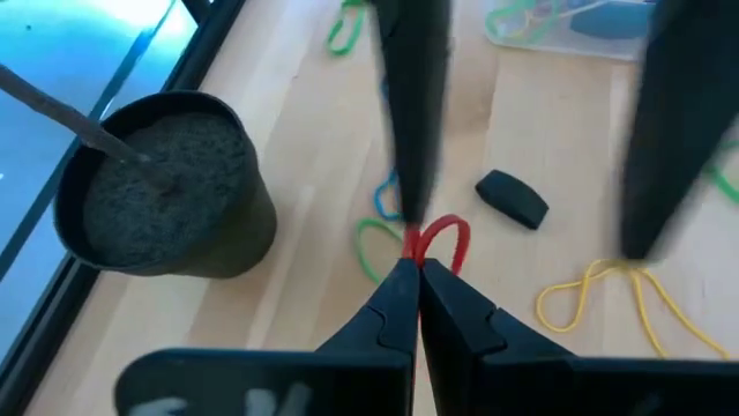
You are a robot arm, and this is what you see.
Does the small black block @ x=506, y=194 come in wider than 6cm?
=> no
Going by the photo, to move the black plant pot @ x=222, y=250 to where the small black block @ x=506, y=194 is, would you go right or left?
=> right
